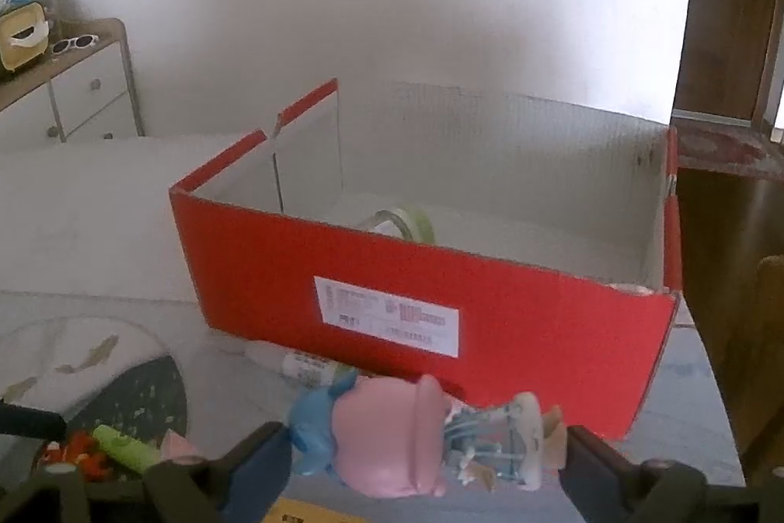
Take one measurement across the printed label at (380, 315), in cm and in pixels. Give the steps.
Actual span ≈ 7.7 cm
Endpoints: (317, 299), (458, 335)
Apparent span = sqrt((458 - 317)^2 + (335 - 299)^2) = 146 px
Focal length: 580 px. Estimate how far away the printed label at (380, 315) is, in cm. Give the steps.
Depth = focal length * actual span / apparent span = 580 * 7.7 / 146 = 30.6 cm
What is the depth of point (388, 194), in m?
0.487
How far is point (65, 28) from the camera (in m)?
1.043
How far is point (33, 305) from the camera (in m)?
0.382
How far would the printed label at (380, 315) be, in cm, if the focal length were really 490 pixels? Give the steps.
Depth = focal length * actual span / apparent span = 490 * 7.7 / 146 = 25.8 cm
